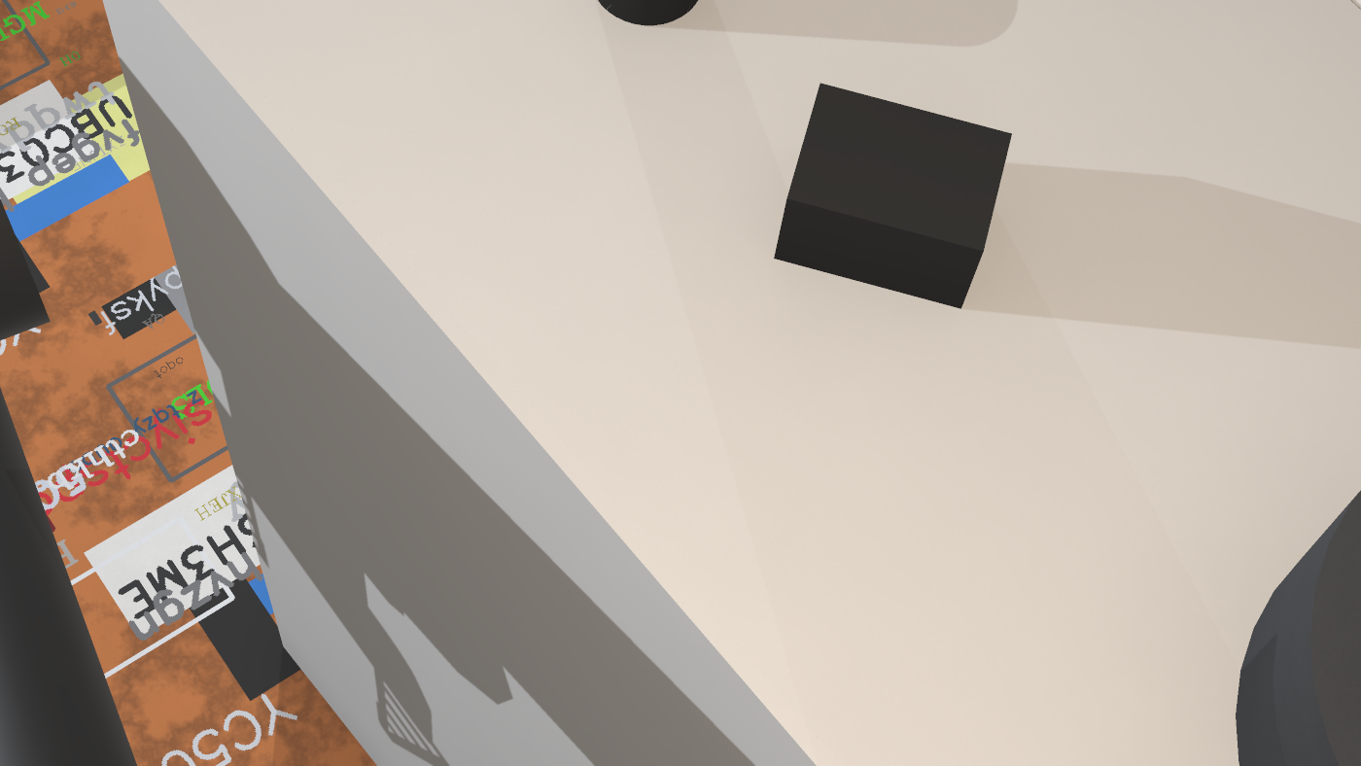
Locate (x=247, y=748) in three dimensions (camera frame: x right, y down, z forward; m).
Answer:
(-0.184, 0.155, 0.985)

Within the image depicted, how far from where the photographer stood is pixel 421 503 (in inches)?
23.80

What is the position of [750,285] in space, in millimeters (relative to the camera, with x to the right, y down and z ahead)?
(15, -21, 497)

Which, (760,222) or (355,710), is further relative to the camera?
(355,710)

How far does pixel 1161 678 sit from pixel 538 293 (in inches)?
5.97

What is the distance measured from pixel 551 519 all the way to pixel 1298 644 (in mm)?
164

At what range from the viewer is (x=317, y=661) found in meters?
0.945

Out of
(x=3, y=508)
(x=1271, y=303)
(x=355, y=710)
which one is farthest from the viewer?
(x=355, y=710)

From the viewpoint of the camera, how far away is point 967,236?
47.5 centimetres

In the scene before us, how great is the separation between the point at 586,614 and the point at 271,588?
422mm

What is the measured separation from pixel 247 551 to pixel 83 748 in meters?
0.615

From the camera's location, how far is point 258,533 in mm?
869

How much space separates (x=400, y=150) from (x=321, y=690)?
52.5 centimetres

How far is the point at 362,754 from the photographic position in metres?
0.987

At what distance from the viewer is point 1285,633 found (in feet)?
1.436

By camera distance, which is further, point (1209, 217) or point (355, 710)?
point (355, 710)

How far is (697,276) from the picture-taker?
49.7cm

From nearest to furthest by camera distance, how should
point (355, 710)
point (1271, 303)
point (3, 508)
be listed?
point (3, 508)
point (1271, 303)
point (355, 710)

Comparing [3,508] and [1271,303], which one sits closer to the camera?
[3,508]

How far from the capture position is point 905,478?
0.480 meters

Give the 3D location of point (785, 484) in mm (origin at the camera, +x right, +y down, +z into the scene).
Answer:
(22, 21, 478)

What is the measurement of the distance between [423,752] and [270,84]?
40.2 centimetres

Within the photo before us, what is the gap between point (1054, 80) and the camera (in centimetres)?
52.4
